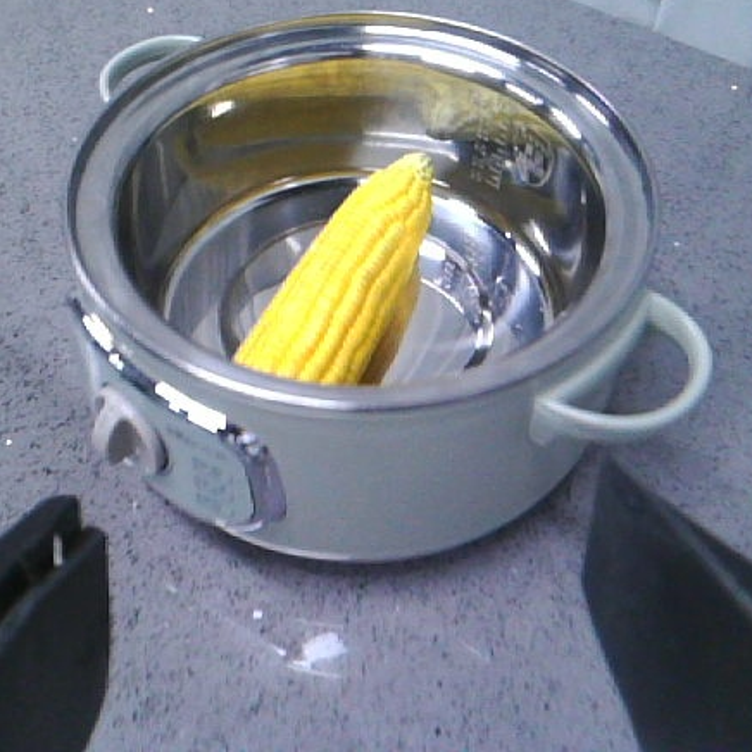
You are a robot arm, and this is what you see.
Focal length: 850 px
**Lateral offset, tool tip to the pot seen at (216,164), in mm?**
It comes to 60 mm to the left.

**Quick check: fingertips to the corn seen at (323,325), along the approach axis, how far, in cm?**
23.0 cm in the pointing direction.

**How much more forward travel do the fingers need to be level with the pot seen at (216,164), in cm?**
32.8 cm or so.

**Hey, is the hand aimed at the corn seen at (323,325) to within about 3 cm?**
no

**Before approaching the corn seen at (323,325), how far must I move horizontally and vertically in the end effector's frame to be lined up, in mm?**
Move the gripper 5 mm to the left and 55 mm down.

